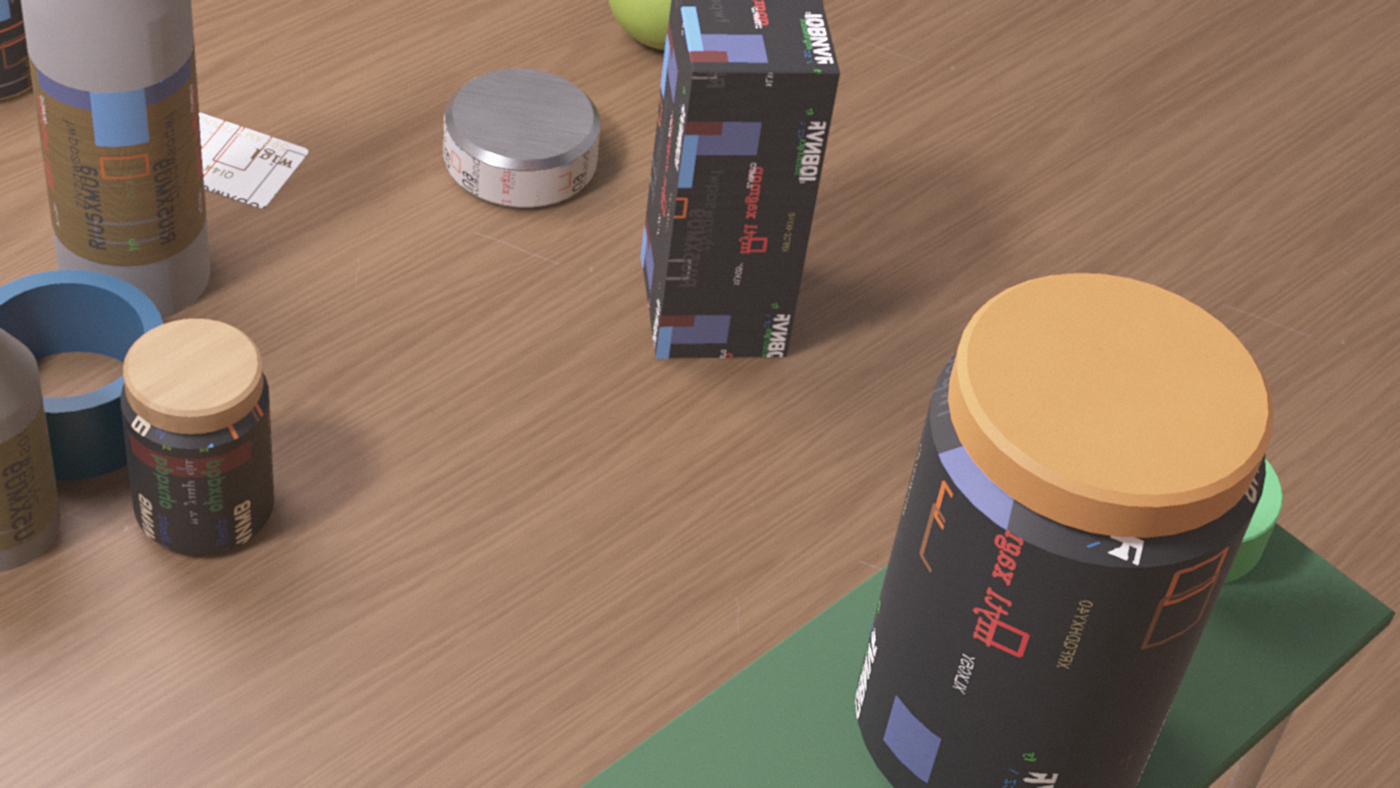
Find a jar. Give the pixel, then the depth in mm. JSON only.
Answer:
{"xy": [1062, 537], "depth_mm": 533}

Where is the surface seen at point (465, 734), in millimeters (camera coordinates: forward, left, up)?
(1005, 103, -150)

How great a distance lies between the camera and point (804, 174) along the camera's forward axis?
1.093 meters

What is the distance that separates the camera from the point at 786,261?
113.5cm

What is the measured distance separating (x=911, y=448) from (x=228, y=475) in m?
0.344

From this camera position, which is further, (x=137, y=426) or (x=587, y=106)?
(x=587, y=106)

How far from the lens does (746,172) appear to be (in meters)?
1.088

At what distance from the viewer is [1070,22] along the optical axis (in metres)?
1.413

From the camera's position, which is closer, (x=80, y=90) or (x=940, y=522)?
(x=940, y=522)

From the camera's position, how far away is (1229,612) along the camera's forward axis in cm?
69.0

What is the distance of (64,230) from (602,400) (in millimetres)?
278

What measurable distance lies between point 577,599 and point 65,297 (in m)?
0.292

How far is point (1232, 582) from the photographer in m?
0.699

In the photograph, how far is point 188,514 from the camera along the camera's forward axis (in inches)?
40.57

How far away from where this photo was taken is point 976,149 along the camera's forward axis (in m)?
1.319

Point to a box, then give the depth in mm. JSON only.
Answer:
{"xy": [736, 173], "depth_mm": 1088}

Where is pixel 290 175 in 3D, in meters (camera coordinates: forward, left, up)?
(1.242, 0.223, 0.119)

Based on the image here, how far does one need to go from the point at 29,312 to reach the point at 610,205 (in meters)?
0.319

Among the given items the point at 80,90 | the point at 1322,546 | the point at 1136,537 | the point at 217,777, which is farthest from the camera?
the point at 1322,546
